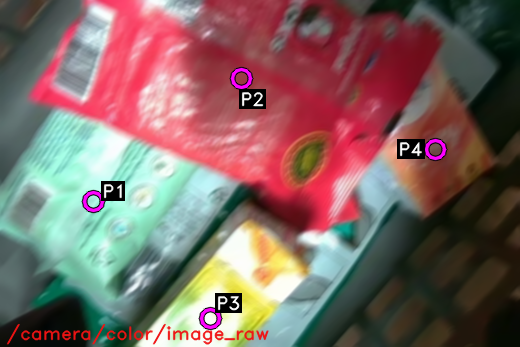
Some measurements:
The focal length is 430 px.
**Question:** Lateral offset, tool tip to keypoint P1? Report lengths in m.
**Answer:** 0.096 m left

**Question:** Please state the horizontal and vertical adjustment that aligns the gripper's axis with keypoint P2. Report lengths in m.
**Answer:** 0.018 m left, then 0.027 m up

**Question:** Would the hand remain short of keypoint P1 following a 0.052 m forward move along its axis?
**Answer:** Yes

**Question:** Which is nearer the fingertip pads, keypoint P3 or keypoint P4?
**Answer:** Keypoint P3

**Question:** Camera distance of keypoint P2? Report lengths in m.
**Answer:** 0.183 m

